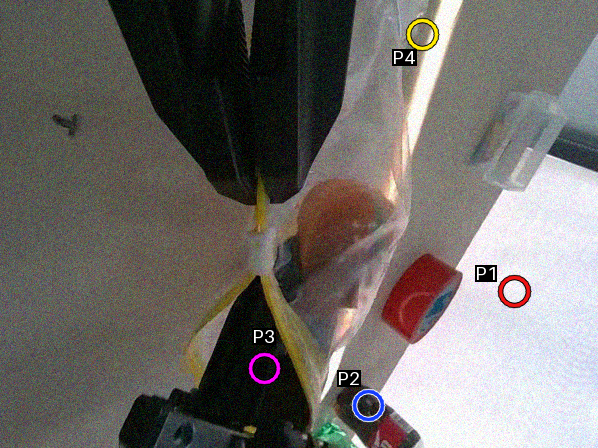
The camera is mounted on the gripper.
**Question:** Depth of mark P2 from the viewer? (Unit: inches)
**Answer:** Mark P2 has a depth from the camera of 19.9 inches.

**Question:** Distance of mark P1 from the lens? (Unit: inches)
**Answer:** Judging by eye, mark P1 is 30.0 inches from the camera.

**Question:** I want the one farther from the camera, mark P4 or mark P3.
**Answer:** For mark P4 versus mark P3, the deeper object is mark P4.

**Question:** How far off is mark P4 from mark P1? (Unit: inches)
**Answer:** distance from mark P1 to mark P4 is roughly 27.5 inches

